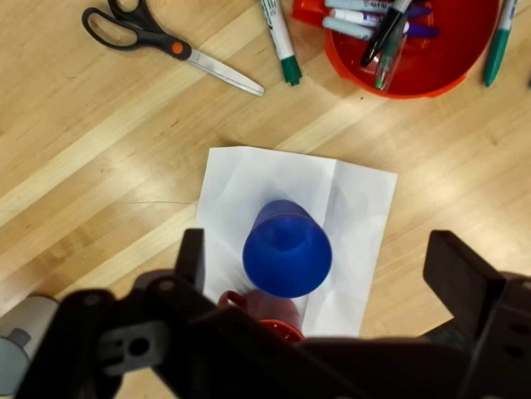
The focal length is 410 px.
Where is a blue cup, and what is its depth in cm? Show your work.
Pixel: (286, 255)
Endpoints: (268, 293), (308, 214)
Span in the image = √((308 - 268)² + (293 - 214)²) = 89 px
Physical span ≈ 7.9 cm
Depth = focal length × physical span / span in the image = 410 × 7.9 / 89 = 36.4 cm
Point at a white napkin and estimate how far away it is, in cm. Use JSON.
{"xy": [358, 221], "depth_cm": 44.8}
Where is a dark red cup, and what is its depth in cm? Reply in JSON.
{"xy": [269, 310], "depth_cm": 43.7}
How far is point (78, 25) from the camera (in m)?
0.426
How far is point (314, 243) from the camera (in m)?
0.352
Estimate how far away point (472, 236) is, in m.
0.450
